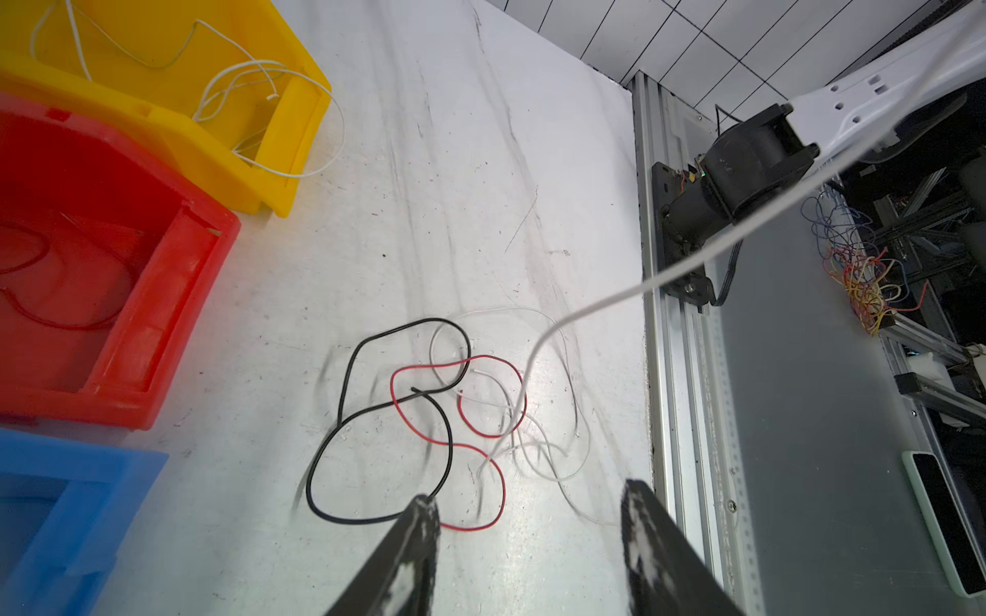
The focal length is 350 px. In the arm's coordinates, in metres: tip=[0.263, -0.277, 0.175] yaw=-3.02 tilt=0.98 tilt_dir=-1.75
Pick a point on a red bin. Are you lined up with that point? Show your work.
Red bin: pixel (114, 238)
Spot straight below the gripper: (414, 494)
Offset right in the picture ~ -0.188 m
Offset up in the picture ~ 0.127 m
Picture right, in the arm's axes = (cos(yaw), sin(yaw)) = (cos(-3.02), sin(-3.02)) = (-0.993, -0.121)
Picture up, in the arm's axes = (-sin(yaw), cos(yaw)) = (0.121, -0.993)
Move = offset right * picture right + offset up * picture up = -0.188 * (-0.993, -0.121) + 0.127 * (0.121, -0.993) = (0.202, -0.103) m
New position = tip + move = (0.263, -0.277) + (0.202, -0.103) = (0.465, -0.380) m
Length of the move = sqrt(0.202**2 + (-0.103)**2) = 0.227 m
Lined up (within 0.02 m)? 0.227 >= 0.02, so no
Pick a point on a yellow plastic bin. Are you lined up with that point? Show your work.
Yellow plastic bin: pixel (141, 86)
Spot straight below the gripper: (414, 494)
Offset right in the picture ~ -0.211 m
Offset up in the picture ~ 0.233 m
Picture right, in the arm's axes = (cos(yaw), sin(yaw)) = (cos(-3.02), sin(-3.02)) = (-0.993, -0.121)
Picture up, in the arm's axes = (-sin(yaw), cos(yaw)) = (0.121, -0.993)
Move = offset right * picture right + offset up * picture up = -0.211 * (-0.993, -0.121) + 0.233 * (0.121, -0.993) = (0.238, -0.206) m
New position = tip + move = (0.263, -0.277) + (0.238, -0.206) = (0.501, -0.483) m
Length of the move = sqrt(0.238**2 + (-0.206)**2) = 0.315 m
Lined up (within 0.02 m)? 0.315 >= 0.02, so no
